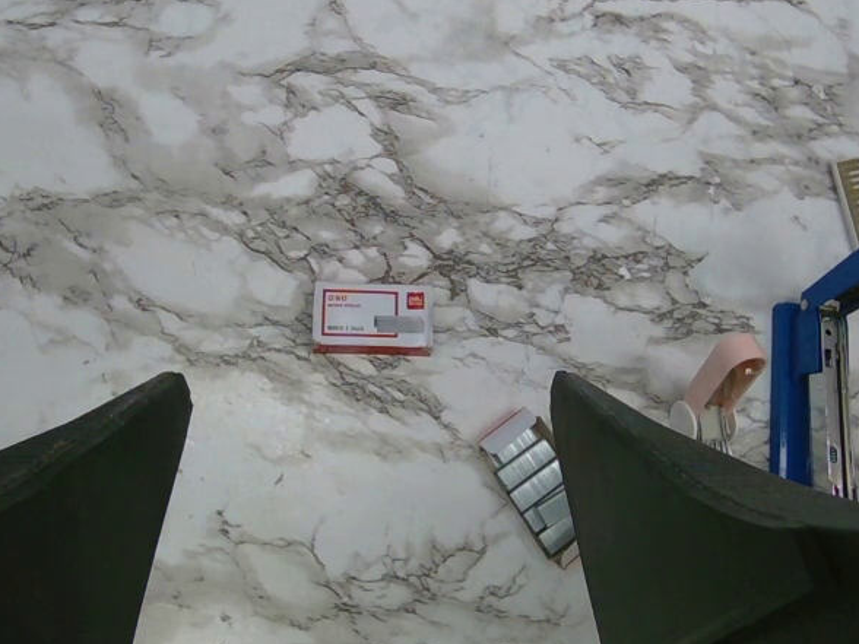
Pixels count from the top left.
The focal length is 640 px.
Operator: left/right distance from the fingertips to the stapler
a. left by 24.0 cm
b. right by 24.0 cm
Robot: b
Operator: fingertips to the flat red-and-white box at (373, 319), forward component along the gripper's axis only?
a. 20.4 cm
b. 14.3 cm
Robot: b
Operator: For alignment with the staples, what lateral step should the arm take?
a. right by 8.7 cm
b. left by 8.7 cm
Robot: a
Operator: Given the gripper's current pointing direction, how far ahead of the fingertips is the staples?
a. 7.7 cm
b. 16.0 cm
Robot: a
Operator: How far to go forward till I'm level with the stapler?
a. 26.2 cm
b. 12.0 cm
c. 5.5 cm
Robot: b
